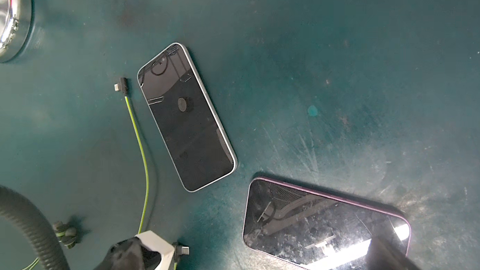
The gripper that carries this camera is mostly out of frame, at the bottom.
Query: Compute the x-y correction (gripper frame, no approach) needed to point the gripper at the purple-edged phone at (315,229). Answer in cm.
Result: It's 6.2 cm right and 10.3 cm down.
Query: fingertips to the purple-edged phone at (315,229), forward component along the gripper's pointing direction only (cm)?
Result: 9.7 cm more.
